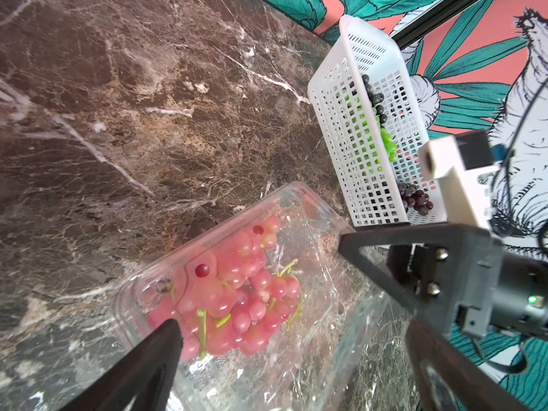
Tell me whether the container located at 295,375 is above or below the gripper axis in the wrist view, and how far. Reply in plain English.
=> In gripper coordinates, the vertical delta from the gripper's pointing axis to the container located at 295,375 is 7.8 inches down.
How far ahead of the fingertips is the container located at 295,375, measured along the gripper's pointing direction? Reply in plain English.
=> In the gripper's forward direction, the gap from the tips to the container located at 295,375 measures 3.4 inches.
